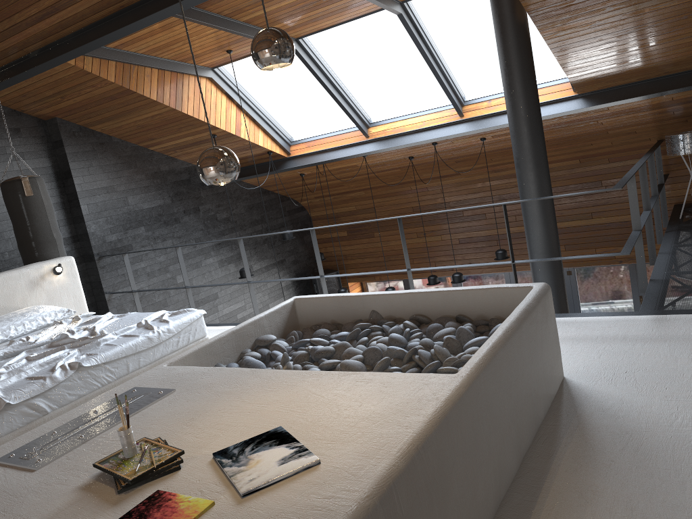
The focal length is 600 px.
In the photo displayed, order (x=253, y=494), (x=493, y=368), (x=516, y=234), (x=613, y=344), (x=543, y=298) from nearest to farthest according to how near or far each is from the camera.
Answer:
1. (x=253, y=494)
2. (x=493, y=368)
3. (x=543, y=298)
4. (x=613, y=344)
5. (x=516, y=234)

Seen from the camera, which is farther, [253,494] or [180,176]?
[180,176]

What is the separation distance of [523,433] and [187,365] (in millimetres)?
1867

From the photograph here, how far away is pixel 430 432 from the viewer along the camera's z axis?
6.50ft

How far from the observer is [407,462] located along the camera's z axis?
1828mm

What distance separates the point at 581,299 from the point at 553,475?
754 centimetres

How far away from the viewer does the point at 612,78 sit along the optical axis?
6.03 metres

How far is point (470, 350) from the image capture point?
305 centimetres

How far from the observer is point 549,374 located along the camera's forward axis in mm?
3215

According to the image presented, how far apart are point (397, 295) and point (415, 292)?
131mm

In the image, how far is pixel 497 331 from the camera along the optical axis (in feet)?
9.06

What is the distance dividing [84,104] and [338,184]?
14.0 feet

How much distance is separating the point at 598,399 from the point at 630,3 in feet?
10.8

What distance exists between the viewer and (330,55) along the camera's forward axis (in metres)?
6.90

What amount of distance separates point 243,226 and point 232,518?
8203 millimetres

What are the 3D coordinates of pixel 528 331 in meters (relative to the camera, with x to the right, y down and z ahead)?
(0.90, 0.36, 2.95)

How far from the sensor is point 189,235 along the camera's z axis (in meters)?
8.68

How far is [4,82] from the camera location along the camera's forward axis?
5.80 meters

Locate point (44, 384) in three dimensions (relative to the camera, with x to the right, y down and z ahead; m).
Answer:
(-1.67, 0.70, 3.32)

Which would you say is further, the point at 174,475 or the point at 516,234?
the point at 516,234

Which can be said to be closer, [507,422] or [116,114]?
[507,422]

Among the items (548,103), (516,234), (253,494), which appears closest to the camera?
(253,494)

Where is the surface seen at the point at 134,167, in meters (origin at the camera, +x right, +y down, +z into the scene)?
(-2.81, -1.20, 7.96)
